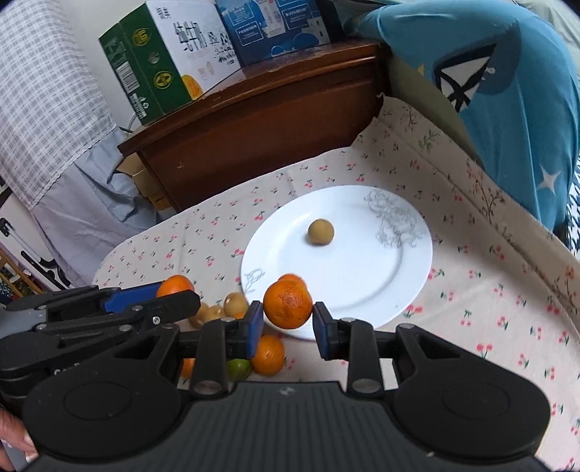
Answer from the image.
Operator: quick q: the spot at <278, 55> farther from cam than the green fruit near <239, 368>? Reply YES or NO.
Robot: YES
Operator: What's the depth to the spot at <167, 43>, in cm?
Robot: 29.7
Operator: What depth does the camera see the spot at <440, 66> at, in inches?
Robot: 7.7
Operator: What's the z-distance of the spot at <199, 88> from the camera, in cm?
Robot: 38.6
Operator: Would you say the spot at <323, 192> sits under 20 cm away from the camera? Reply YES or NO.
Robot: NO
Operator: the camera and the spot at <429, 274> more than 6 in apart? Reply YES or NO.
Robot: YES
